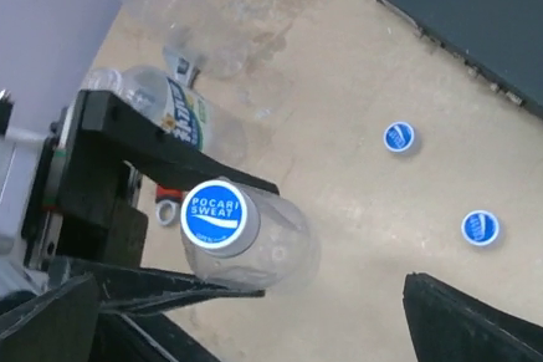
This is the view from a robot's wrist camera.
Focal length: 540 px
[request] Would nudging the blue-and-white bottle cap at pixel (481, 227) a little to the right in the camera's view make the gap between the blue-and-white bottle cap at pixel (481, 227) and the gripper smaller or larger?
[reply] larger
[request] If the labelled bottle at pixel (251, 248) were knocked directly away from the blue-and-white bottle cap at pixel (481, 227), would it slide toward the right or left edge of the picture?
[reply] left
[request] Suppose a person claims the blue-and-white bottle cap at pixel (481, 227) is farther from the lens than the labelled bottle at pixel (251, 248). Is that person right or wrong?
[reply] right
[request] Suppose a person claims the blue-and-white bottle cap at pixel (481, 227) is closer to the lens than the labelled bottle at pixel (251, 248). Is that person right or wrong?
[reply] wrong
